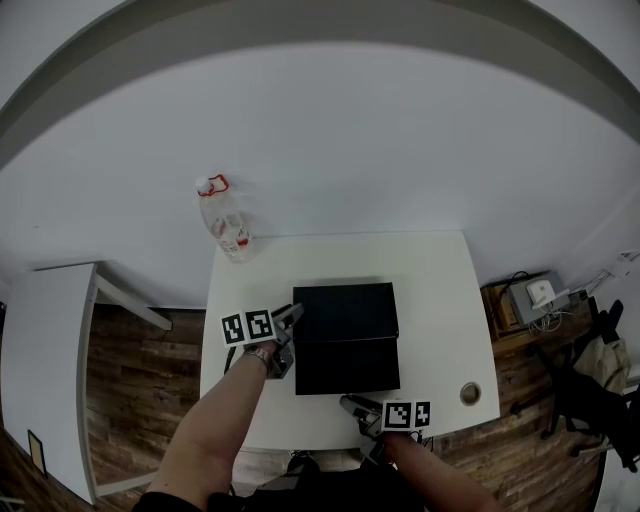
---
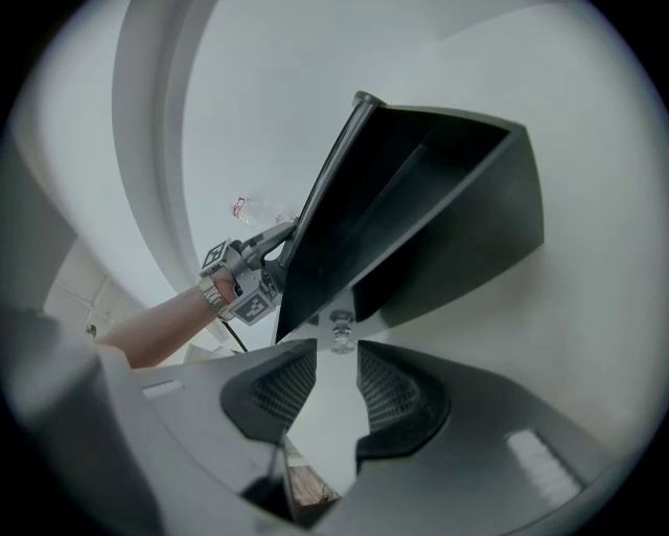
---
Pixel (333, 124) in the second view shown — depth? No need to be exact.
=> 0.33 m
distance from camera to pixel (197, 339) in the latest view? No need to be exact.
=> 1.89 m
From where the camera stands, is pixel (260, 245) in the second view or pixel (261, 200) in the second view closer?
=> pixel (260, 245) in the second view
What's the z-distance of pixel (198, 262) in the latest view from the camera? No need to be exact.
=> 0.74 m
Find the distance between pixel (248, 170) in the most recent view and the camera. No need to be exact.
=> 0.41 m
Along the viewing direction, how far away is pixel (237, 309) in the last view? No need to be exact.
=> 0.20 m
